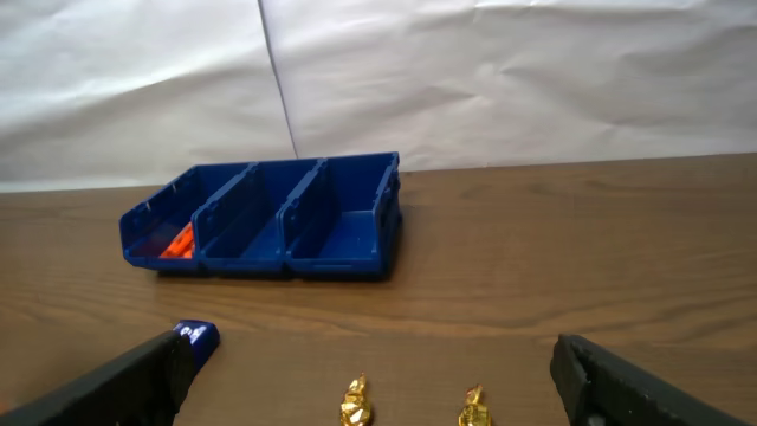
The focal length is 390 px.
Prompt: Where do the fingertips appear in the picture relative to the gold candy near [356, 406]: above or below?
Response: In the picture, the fingertips are above the gold candy near [356, 406].

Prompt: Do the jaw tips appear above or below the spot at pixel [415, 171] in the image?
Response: In the image, the jaw tips are below the spot at pixel [415, 171].

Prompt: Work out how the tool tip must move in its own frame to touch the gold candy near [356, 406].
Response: Looks like 16 millimetres left, 168 millimetres down and 99 millimetres forward.

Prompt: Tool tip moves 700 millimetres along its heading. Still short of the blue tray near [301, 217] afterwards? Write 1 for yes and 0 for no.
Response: 0

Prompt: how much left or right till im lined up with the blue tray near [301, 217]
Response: I'd say 86 millimetres left.

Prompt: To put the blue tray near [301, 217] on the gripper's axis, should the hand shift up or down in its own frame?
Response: In the gripper's own frame, the vertical direction toward the blue tray near [301, 217] is down.

